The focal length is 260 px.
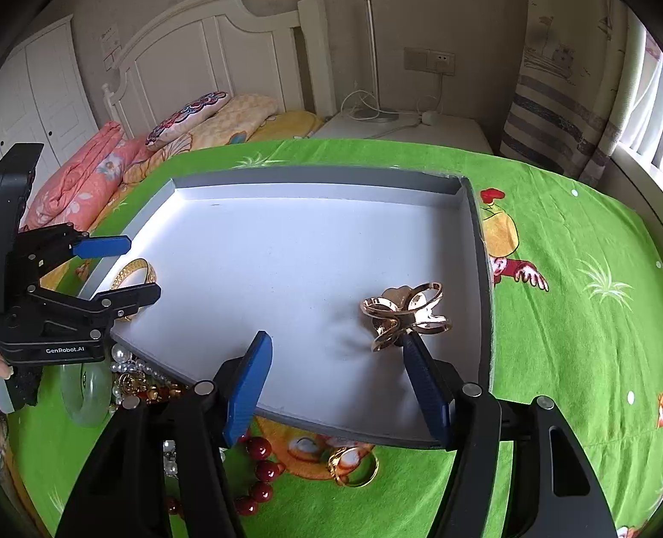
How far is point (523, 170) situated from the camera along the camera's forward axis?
218mm

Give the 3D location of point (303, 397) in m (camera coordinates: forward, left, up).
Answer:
(0.111, 0.013, -0.059)

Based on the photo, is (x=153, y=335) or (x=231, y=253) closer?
(x=153, y=335)

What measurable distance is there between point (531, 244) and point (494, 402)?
5.91 inches

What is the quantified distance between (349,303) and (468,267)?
0.07 metres

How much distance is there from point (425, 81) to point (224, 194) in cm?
81.1

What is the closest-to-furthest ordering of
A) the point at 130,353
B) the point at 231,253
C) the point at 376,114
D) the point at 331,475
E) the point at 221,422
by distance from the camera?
the point at 221,422, the point at 331,475, the point at 130,353, the point at 231,253, the point at 376,114

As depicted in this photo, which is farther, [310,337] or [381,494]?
[310,337]

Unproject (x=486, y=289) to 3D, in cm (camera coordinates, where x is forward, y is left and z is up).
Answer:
(11.8, -7.9, -1.0)

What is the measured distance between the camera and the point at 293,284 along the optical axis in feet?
0.52

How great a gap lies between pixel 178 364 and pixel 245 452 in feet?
0.21

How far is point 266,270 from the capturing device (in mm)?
169

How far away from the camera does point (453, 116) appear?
0.73 m

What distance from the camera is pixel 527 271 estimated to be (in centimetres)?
14.1

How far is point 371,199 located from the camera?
0.20m

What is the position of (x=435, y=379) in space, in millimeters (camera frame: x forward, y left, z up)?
(77, -34, -36)

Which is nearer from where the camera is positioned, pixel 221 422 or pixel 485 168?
pixel 221 422

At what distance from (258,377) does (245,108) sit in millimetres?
938

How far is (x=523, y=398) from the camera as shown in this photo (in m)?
0.10

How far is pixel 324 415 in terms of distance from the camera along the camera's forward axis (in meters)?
0.10

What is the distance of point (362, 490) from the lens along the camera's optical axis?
0.08 m

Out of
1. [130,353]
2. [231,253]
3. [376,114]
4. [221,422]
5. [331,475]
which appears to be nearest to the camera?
[221,422]

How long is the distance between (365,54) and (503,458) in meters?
0.98
